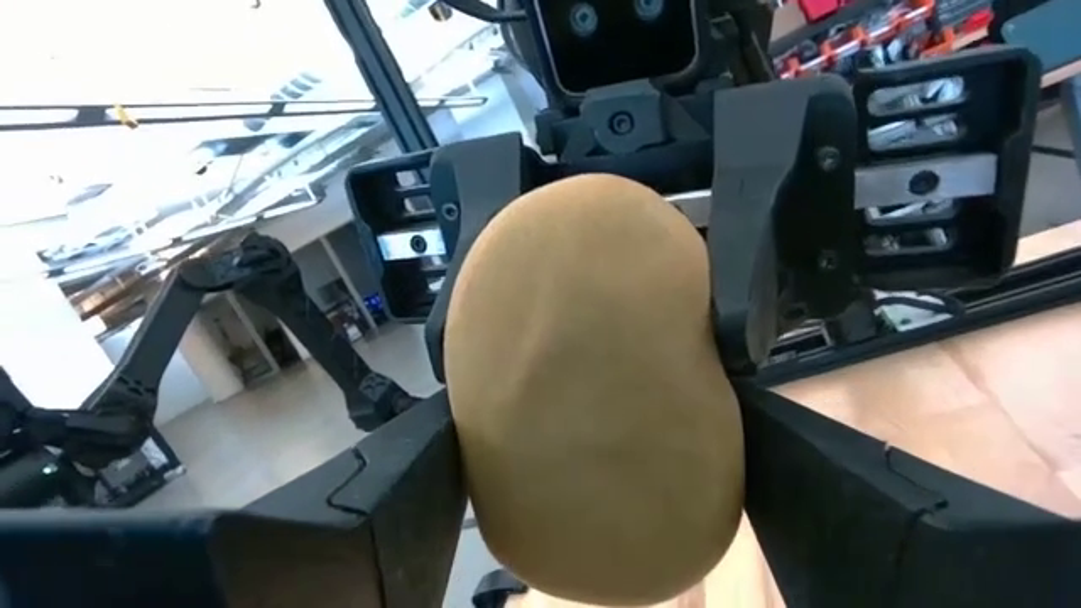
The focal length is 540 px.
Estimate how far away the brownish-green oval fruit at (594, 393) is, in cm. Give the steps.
Physical span ≈ 4.1 cm
Endpoints: (456, 422), (719, 368)
Span in the image = √((719 − 456)² + (422 − 368)²) = 268 px
Depth = focal length × physical span ÷ span in the image = 540 × 4.1 ÷ 268 = 8.3 cm
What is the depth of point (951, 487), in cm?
6.2
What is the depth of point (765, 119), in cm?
11.5
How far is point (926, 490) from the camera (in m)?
0.061
